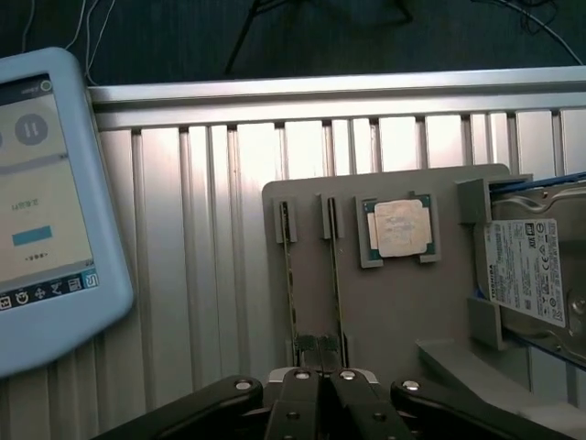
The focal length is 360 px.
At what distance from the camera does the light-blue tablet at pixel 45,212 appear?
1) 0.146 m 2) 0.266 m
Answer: 2
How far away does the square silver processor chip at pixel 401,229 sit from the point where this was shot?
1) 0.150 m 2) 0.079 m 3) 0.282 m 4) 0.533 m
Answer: 3
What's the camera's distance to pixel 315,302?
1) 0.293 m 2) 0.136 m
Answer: 1
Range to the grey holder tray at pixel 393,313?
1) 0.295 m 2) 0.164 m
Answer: 1
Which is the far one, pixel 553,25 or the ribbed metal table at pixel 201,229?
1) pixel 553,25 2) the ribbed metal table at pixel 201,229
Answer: 1
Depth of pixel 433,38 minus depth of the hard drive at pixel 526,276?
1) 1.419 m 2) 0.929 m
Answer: 2
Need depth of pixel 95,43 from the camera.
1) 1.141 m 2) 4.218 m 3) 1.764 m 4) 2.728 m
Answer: 1
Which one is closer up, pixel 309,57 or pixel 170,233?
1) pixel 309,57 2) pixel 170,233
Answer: 2
